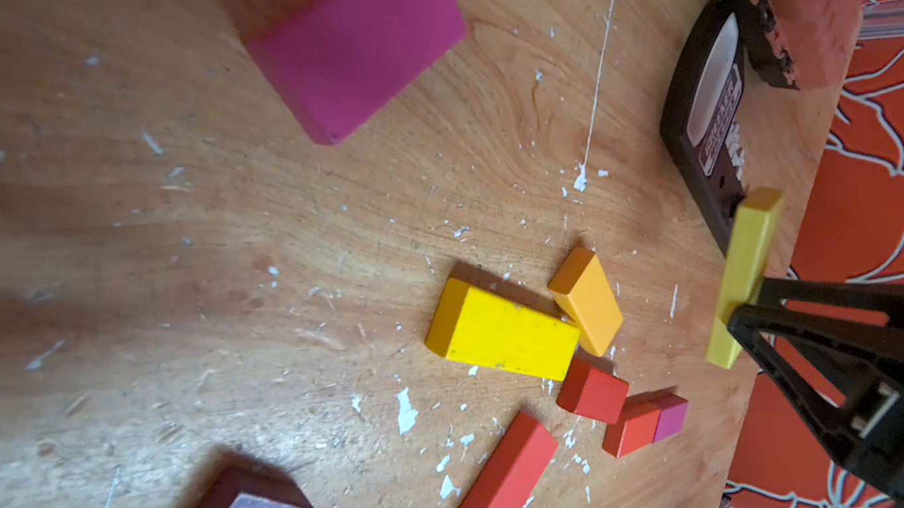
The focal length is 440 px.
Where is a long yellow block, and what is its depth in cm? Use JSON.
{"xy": [756, 222], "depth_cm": 20.6}
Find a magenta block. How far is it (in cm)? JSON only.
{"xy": [352, 49], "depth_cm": 12.3}
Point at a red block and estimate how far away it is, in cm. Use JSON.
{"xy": [492, 505], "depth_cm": 22.4}
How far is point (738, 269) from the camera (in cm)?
21.9
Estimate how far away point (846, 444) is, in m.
0.207
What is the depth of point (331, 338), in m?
0.154
